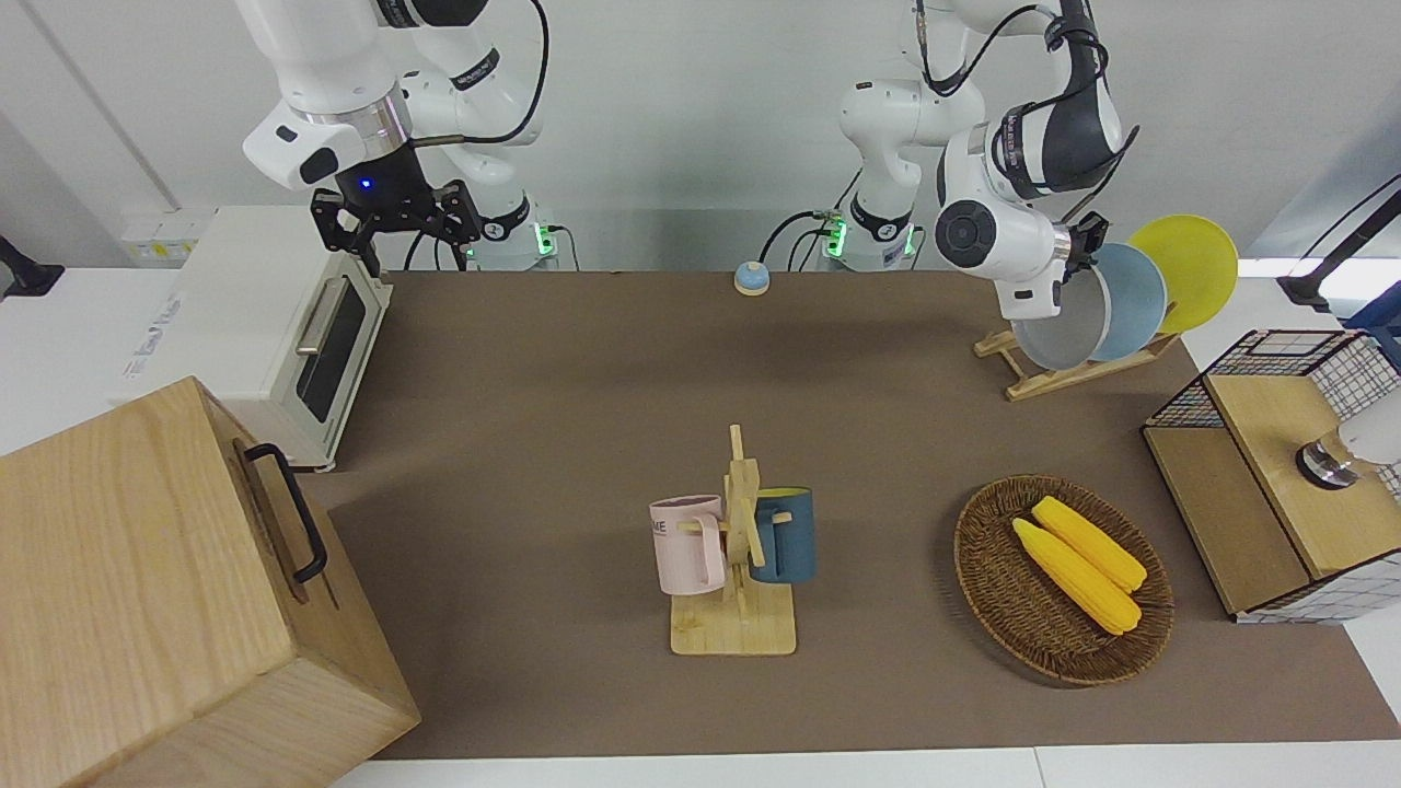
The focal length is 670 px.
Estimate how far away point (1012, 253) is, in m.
0.723
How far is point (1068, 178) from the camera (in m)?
0.688
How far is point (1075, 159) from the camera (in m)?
0.669
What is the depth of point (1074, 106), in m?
0.662
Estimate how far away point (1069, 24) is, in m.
0.697
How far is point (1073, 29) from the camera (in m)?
0.694
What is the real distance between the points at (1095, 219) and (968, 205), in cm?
27.3
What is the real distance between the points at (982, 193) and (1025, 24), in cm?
22.1
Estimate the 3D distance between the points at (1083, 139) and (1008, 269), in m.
0.145
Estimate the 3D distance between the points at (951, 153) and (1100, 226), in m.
0.256
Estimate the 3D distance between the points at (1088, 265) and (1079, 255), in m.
0.124
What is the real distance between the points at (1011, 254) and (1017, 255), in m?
0.009
